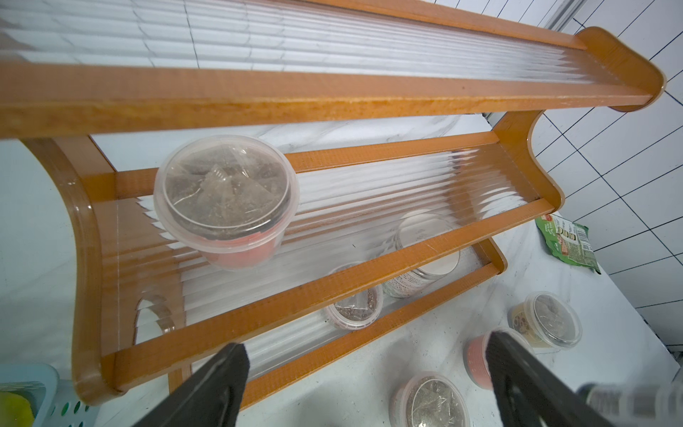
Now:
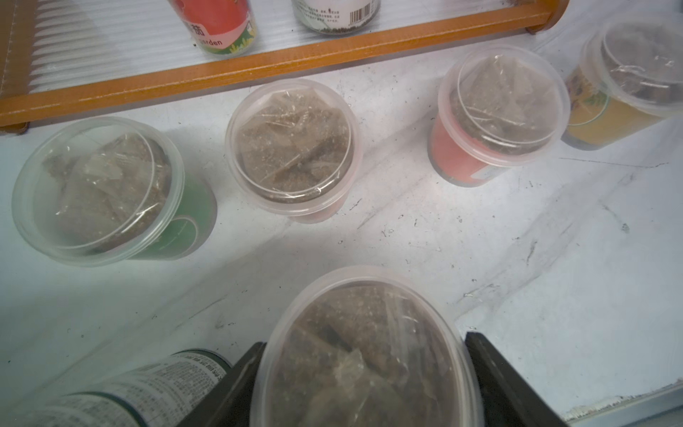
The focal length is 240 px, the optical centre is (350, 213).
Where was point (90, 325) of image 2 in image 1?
out of view
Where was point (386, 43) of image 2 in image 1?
[429, 306]
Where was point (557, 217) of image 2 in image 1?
hidden
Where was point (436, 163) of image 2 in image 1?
[470, 379]
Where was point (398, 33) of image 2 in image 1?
[432, 296]
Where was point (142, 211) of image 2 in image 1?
out of view
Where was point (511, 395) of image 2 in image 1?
on the gripper
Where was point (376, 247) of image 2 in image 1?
out of view
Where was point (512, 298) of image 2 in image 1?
out of view
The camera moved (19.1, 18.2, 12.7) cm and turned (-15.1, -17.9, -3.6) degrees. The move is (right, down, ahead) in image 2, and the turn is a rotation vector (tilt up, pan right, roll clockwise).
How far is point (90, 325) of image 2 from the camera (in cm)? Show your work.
Same point in image 1: out of view, so can't triangulate
Depth by eye ≈ 16.1 cm
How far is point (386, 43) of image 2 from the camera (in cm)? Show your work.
Same point in image 1: (429, 306)
Lens distortion: small, but non-square pixels can throw off triangulation
Depth by eye ≈ 20.1 cm
